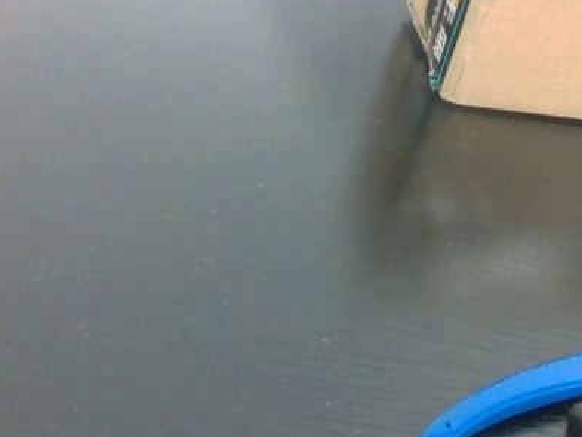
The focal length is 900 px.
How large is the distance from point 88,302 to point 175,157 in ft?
0.305

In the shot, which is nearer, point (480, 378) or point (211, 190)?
point (480, 378)

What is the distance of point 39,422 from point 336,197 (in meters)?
0.159

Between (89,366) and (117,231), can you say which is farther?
(117,231)

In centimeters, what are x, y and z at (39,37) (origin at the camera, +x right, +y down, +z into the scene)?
(-11.5, -8.2, 42.1)

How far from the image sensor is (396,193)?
374mm

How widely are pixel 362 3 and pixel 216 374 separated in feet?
0.997

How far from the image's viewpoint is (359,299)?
31.5 centimetres

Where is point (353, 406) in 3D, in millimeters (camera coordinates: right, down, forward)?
(19, 58, 275)

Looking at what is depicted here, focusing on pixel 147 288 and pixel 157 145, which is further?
pixel 157 145

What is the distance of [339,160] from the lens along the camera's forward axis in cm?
38.6

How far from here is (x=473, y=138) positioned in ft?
1.385

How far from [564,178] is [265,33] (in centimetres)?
16.7

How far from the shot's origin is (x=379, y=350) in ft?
0.974

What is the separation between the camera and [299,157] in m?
0.382

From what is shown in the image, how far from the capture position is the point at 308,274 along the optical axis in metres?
0.321

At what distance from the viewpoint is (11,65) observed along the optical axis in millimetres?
397

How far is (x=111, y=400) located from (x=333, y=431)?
6.6 centimetres

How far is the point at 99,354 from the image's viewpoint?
27.3cm

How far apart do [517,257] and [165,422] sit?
0.165 meters

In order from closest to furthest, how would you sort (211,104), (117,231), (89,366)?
(89,366)
(117,231)
(211,104)

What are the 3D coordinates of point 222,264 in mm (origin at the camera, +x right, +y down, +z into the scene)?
(-24, 16, 317)

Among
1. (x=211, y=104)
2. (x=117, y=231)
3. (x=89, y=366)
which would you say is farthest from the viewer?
(x=211, y=104)
